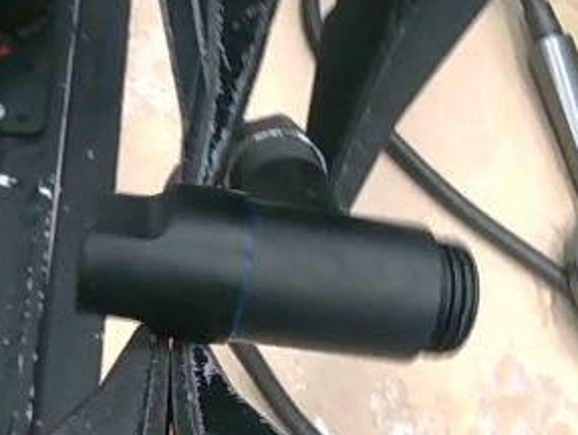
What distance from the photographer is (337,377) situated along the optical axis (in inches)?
20.23

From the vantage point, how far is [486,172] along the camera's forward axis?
58.5cm

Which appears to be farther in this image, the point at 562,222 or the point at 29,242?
the point at 562,222

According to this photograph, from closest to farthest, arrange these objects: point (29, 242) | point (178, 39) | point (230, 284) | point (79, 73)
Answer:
point (230, 284) < point (178, 39) < point (29, 242) < point (79, 73)

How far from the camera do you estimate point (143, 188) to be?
0.53 m

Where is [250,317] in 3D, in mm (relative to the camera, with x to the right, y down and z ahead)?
(-6, 16, 124)

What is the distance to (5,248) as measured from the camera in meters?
0.49

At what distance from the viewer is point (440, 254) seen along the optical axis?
0.14m

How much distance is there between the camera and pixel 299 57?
587 millimetres

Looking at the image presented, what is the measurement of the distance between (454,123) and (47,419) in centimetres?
35.0

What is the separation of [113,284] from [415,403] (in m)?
0.43

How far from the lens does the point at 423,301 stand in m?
0.13

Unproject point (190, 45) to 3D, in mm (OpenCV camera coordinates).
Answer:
(-23, -40, 186)

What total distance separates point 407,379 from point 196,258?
42.5 centimetres

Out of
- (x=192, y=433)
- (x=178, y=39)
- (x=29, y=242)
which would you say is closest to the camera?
(x=192, y=433)

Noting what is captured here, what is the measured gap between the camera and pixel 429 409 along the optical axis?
1.704ft

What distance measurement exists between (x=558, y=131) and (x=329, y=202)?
1.555ft

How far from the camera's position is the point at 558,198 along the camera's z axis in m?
0.59

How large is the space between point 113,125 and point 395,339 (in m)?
0.44

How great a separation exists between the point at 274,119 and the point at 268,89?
0.40 metres

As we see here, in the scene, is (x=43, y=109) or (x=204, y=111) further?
(x=43, y=109)

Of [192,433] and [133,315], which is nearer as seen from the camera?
[192,433]

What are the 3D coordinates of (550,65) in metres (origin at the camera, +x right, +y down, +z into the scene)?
(0.182, -0.107, 0.592)
